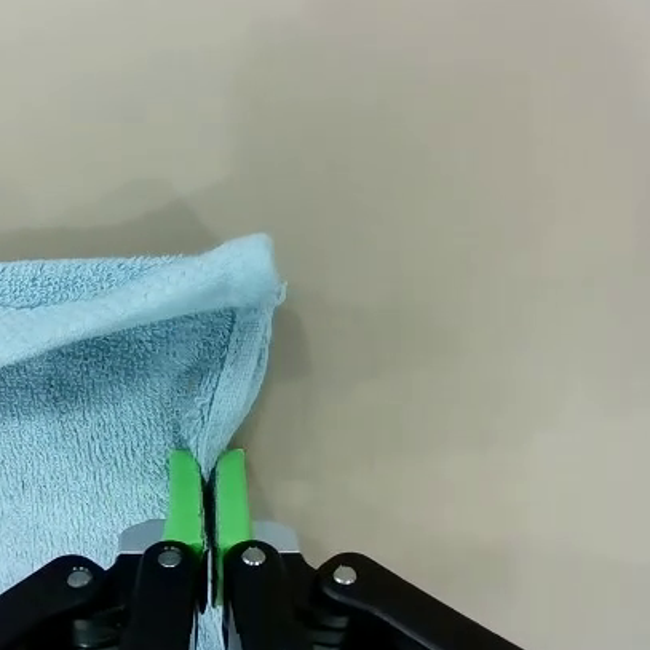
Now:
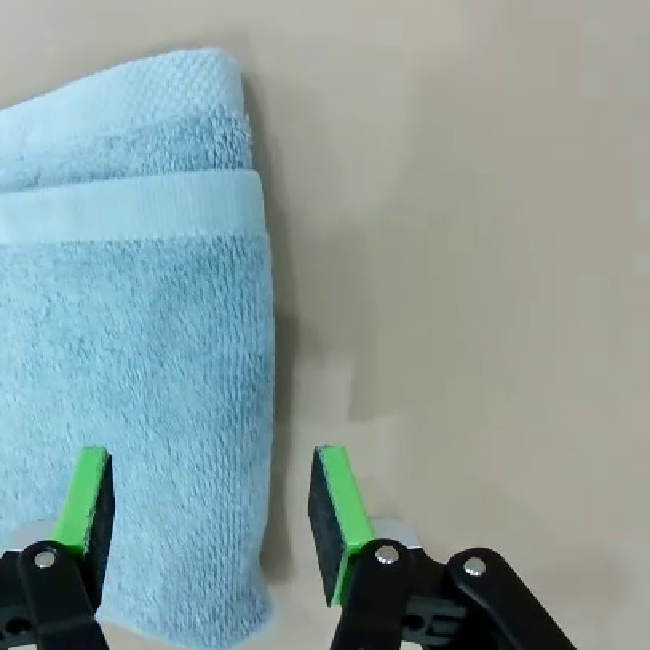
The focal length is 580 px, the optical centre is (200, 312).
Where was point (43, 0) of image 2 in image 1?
out of view
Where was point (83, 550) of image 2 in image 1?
on the gripper
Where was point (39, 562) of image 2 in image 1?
on the gripper
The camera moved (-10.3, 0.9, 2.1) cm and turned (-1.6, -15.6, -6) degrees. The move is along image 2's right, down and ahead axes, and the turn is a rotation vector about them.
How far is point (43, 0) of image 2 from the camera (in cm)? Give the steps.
Same point in image 1: out of view, so can't triangulate
Depth by eye ≈ 19.2 cm
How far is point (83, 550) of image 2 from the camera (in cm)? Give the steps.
Same point in image 1: it moves with the camera, so can't triangulate
Depth by eye ≈ 10.4 cm
